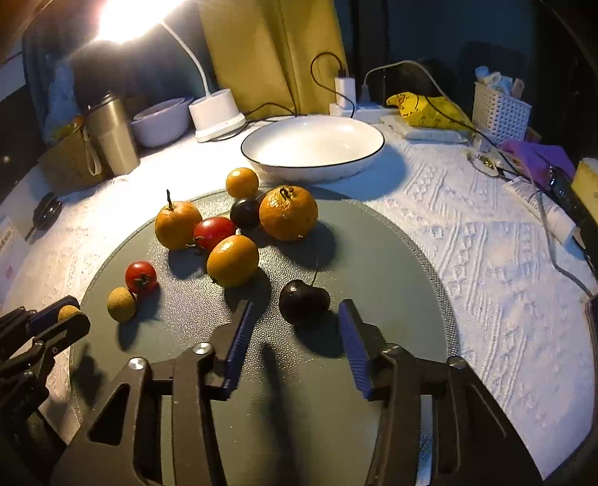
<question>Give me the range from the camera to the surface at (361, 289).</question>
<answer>14.4 centimetres, roughly.</answer>
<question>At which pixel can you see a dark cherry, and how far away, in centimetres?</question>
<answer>(304, 301), 12.0 centimetres</answer>
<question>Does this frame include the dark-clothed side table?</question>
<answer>No.</answer>
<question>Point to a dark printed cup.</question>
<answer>I can't tell, because I don't see any dark printed cup.</answer>
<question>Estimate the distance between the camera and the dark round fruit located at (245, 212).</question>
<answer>The depth is 17.8 centimetres.</answer>
